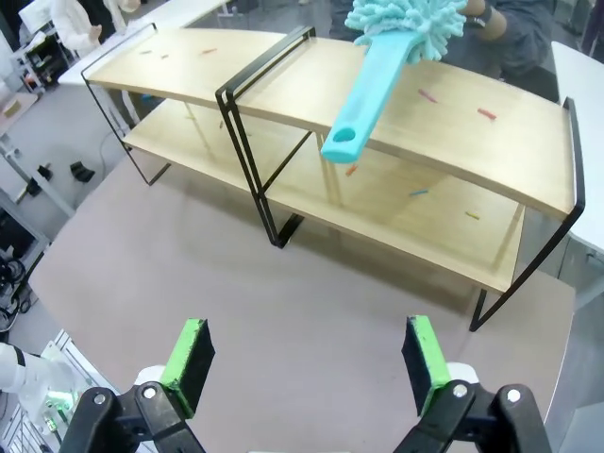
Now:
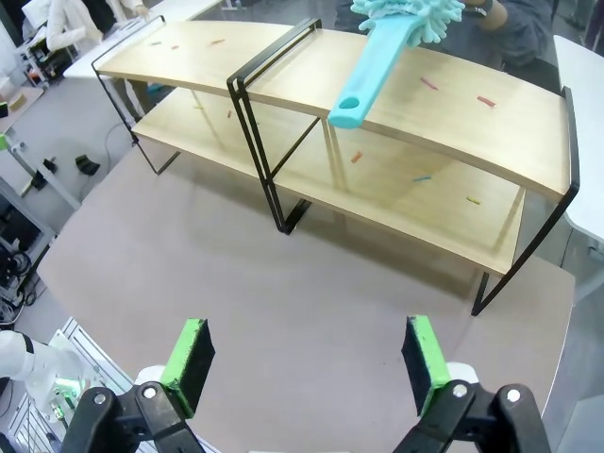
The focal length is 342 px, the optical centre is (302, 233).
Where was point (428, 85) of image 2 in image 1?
[427, 97]
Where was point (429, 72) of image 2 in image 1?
[428, 83]
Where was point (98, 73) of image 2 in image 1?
[88, 82]
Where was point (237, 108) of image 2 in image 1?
[226, 120]
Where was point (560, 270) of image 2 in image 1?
[559, 282]
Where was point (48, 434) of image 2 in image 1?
[41, 446]
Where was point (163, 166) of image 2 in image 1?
[155, 177]
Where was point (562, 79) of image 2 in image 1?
[561, 87]
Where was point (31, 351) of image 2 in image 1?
[23, 364]
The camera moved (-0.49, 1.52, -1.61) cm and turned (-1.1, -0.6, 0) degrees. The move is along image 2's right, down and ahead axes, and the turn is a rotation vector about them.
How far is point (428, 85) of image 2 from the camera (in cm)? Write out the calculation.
Same point in image 1: (427, 97)
Lens distortion: too large to triangulate
Depth: about 37.1 cm
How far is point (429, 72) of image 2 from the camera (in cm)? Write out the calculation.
Same point in image 1: (428, 83)
Lens distortion: too large to triangulate
Depth: about 38.5 cm
